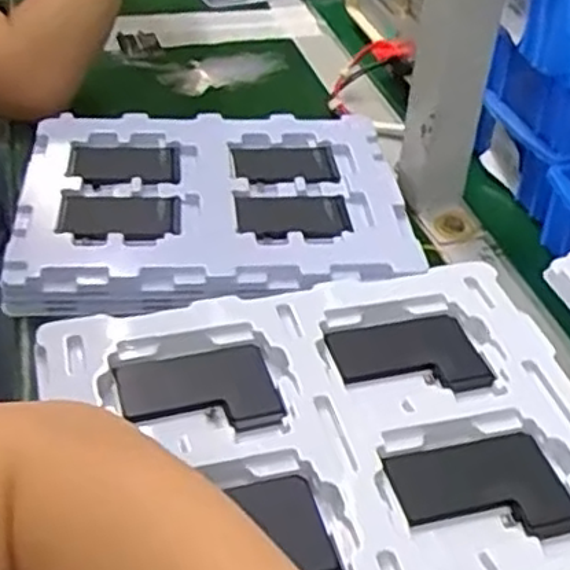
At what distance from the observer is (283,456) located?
392mm

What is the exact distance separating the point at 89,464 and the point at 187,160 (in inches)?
14.97

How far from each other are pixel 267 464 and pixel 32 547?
0.131 m

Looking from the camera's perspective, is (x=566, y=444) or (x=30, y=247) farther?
(x=30, y=247)

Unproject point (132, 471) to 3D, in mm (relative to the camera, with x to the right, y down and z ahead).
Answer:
(-56, 68, 295)

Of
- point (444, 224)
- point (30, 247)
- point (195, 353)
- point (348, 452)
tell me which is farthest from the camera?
point (444, 224)

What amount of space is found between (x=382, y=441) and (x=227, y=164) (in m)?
0.303

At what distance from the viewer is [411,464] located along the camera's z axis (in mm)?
401

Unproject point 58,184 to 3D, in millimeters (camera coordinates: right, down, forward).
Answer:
(-164, -73, 586)

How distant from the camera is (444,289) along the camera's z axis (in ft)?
1.637

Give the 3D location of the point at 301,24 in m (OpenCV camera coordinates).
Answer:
(0.018, -0.291, 0.909)

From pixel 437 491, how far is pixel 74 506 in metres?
0.182

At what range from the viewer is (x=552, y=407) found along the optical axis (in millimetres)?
424

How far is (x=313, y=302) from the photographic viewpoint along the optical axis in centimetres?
47.8

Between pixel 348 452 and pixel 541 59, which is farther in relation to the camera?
pixel 541 59

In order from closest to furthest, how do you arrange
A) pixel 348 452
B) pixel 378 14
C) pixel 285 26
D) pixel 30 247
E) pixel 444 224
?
pixel 348 452, pixel 30 247, pixel 444 224, pixel 285 26, pixel 378 14

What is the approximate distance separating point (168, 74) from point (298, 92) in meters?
0.129

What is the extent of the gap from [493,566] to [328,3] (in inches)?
30.81

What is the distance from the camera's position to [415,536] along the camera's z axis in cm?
37.1

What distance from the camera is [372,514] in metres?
0.372

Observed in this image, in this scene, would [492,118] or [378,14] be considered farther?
[378,14]

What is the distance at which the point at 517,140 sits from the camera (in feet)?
2.063

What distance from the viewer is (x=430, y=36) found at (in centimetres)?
61.0
